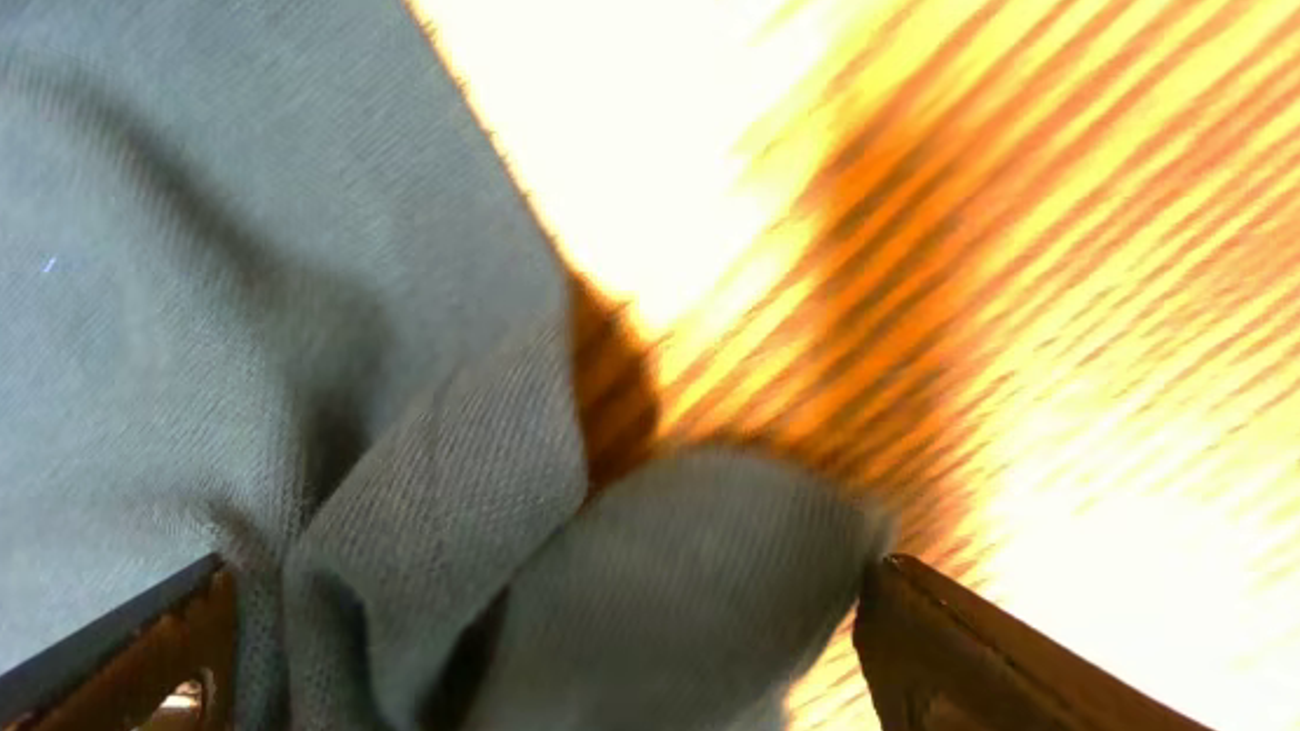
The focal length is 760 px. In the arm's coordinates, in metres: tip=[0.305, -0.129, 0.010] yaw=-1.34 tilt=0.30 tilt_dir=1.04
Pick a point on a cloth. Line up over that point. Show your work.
Cloth: at (193, 303)
Going straight down, the gripper lands at: (575, 547)
Error right in the image ≈ -0.060 m
Error up in the image ≈ 0.032 m
Image right, in the arm's axes = (cos(yaw), sin(yaw)) = (cos(-1.34), sin(-1.34)) = (0.229, -0.973)
Image up, in the arm's axes = (-sin(yaw), cos(yaw)) = (0.973, 0.229)
Move = error right · image right + error up · image up = -0.060 · (0.229, -0.973) + 0.032 · (0.973, 0.229) = (0.017, 0.066) m
Goal = tip + move = (0.305, -0.129) + (0.017, 0.066) = (0.322, -0.063) m
Distance to move = √(0.017² + 0.066²) = 0.068 m
Lined up to begin with (within 0.02 m)? 0.068 ≥ 0.02, so no
